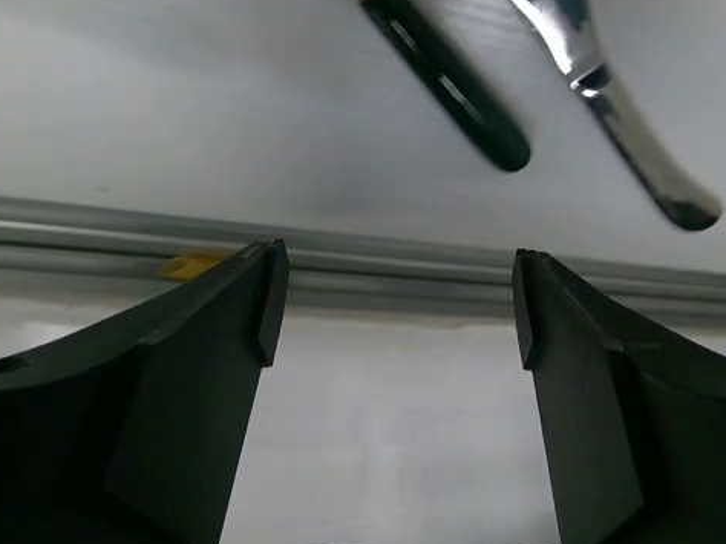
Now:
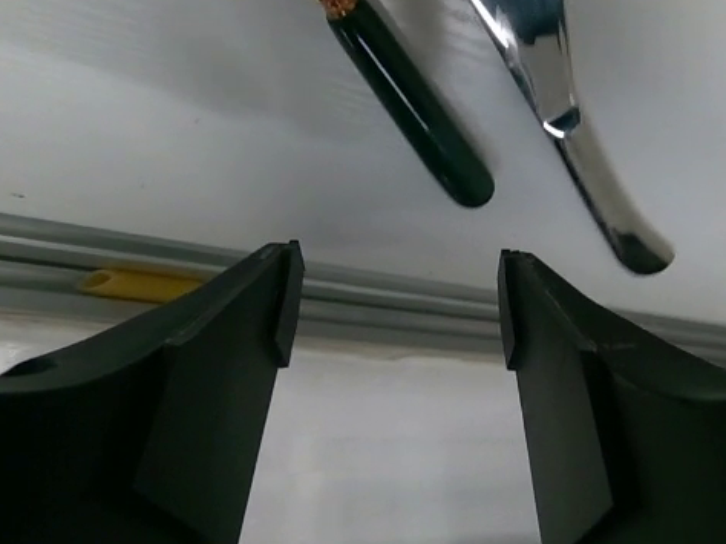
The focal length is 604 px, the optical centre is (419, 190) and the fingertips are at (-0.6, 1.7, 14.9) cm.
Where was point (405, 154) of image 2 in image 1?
[442, 125]
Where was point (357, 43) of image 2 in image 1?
[386, 21]
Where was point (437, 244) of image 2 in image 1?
[482, 211]
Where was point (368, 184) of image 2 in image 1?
[409, 157]
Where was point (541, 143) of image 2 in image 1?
[574, 103]
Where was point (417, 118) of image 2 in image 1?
[450, 91]
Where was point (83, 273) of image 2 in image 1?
[164, 261]
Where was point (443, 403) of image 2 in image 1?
[506, 372]
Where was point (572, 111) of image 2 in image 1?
[599, 69]
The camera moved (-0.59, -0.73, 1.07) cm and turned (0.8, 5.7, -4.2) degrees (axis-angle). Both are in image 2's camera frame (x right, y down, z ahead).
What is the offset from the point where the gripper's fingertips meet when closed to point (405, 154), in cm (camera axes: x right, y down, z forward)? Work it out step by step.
In image 1: (442, 125)
Lens distortion: small
Corrected for the turn = (442, 125) rotated by (-0.8, -5.7, 4.2) degrees = (386, 133)
Disparity in y = 133 - 154 = -21 px
Pixels from centre = 133 - 190 = -57 px
Depth = (focal length * move down - pixels from centre * move ahead) / disparity = (604 * (-0.73) - (-57) * 1.07) / (-21) = (-440.92 - (-60.99)) / (-21) = -379.93 / (-21) = 18.1 cm
Right of the camera = (x - centre x) * depth / focal length = (405 - 419) * 18.1 / 604 = -0.4 cm
Down from the camera = (y - centre y) * depth / focal length = (154 - 190) * 18.1 / 604 = -1.1 cm
Offset = (right, down, depth) - fingertips = (-0.4, -1.1, 18.1) - (-0.6, 1.7, 14.9) = (0.2, -2.8, 3.2) cm
Between the fingers? no
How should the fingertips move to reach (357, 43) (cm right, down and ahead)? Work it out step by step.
In image 1: (386, 21)
Lens distortion: small
Corrected for the turn = (386, 21) rotated by (-0.8, -5.7, 4.2) degrees = (338, 24)
Disparity in x = 338 - 357 = -19 px
Pixels from centre = 338 - 419 = -81 px
Depth = (focal length * move right - pixels from centre * move ahead) / disparity = (604 * (-0.59) - (-81) * 1.07) / (-19) = (-356.36 - (-86.67)) / (-19) = -269.69 / (-19) = 14.2 cm
Right of the camera = (x - centre x) * depth / focal length = (357 - 419) * 14.2 / 604 = -1.5 cm
Down from the camera = (y - centre y) * depth / focal length = (43 - 190) * 14.2 / 604 = -3.5 cm
Offset = (right, down, depth) - fingertips = (-1.5, -3.5, 14.2) - (-0.6, 1.7, 14.9) = (-0.9, -5.2, -0.7) cm
Between the fingers? no
